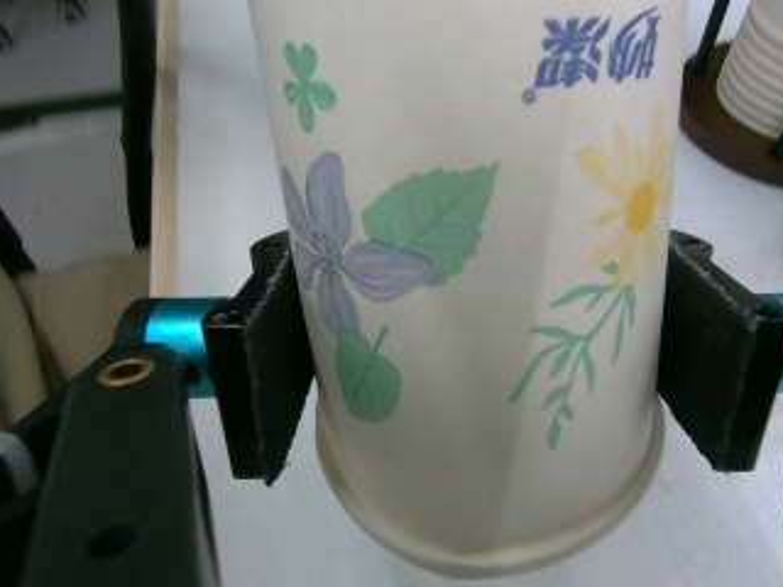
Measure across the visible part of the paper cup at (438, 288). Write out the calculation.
Physical span ≈ 5.4 cm
Opposite edges: (302, 288), (661, 288)
Span in the image = 661 - 302 = 359 px
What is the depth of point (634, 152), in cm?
6.6
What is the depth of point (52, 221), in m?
1.117
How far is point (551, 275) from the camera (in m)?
0.068
